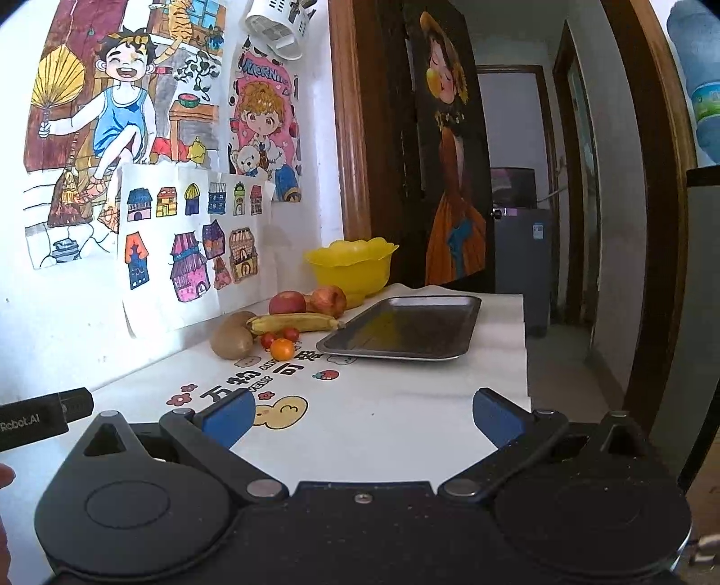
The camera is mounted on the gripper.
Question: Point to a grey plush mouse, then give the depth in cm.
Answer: not visible

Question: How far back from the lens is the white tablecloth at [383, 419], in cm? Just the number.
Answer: 30.3

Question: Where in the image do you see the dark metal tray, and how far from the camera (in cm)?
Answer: [405, 330], 53.1cm

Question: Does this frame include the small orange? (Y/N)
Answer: Y

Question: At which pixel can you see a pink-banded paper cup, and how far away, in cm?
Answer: not in this picture

